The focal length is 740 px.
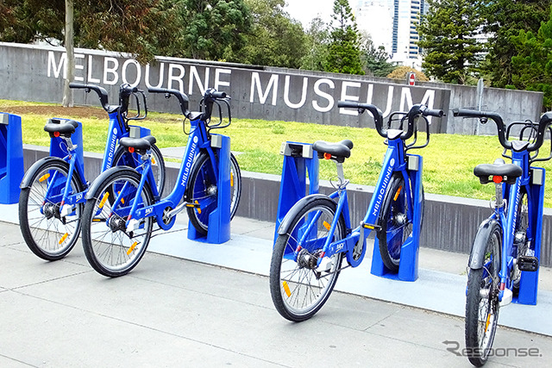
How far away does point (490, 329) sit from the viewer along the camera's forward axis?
4.13 meters

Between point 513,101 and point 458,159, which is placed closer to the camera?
point 458,159

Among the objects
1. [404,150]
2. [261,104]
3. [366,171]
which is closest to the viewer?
[404,150]

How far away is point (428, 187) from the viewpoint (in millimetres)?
8805

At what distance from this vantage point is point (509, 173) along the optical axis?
407 centimetres

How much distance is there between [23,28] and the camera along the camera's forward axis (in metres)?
34.3

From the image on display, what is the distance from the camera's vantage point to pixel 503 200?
427 cm

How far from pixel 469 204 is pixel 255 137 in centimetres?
776

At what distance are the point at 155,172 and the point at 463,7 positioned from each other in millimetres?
51577

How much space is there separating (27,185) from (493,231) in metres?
3.64

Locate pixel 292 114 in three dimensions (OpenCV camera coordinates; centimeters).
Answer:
(41, -171, 1809)

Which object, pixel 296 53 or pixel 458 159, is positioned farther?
pixel 296 53

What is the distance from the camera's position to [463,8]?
2168 inches

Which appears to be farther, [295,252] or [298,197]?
[298,197]

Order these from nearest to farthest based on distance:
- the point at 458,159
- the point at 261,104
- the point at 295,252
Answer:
the point at 295,252 < the point at 458,159 < the point at 261,104

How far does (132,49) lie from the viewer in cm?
1864

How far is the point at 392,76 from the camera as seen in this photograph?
60.4m

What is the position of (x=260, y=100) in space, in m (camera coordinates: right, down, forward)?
(-0.37, -2.07, 18.33)

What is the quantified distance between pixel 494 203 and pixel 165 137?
9.87m

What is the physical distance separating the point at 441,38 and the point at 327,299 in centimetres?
5588

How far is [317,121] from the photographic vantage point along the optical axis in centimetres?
1783

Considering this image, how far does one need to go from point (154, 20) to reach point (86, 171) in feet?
40.1

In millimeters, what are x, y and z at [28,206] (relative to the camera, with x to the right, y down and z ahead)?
(-1990, 181, 5969)
